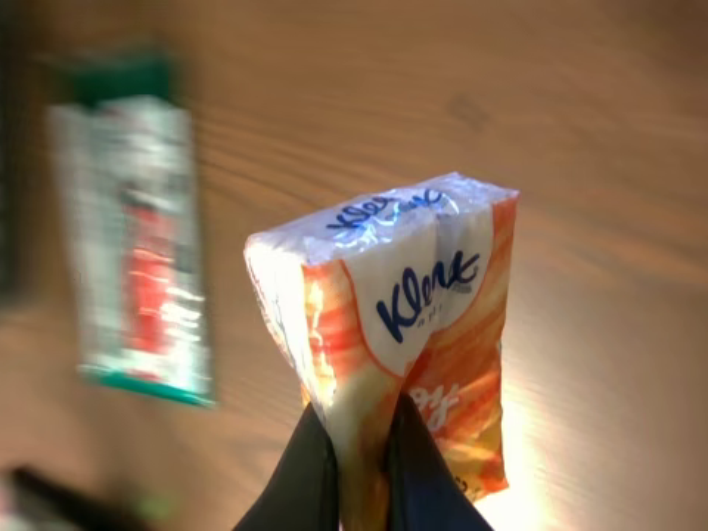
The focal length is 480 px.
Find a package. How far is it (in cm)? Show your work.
Position in the image: (123, 126)
Edge pixels: (112, 58), (154, 394)
Size in pixels = √((154 − 112)² + (394 − 58)²) = 339 px
Physical size ≈ 28.3 cm
Distance = focal length × physical size / size in pixels = 480 × 28.3 / 339 = 40.1 cm
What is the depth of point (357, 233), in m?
0.07
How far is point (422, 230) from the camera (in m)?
0.08
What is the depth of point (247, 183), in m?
0.34
